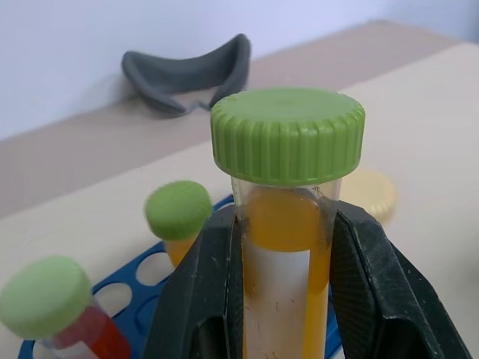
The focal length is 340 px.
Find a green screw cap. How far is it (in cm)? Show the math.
Location: (178, 208)
Opposite edges: (147, 221), (210, 200)
Apparent size = √((210 − 147)² + (221 − 200)²) = 66 px
Actual size ≈ 3.5 cm
Depth = focal length × actual size ÷ apparent size = 340 × 3.5 ÷ 66 = 18.0 cm
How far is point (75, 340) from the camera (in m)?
0.16
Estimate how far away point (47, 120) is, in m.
0.51
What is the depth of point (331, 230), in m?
0.08
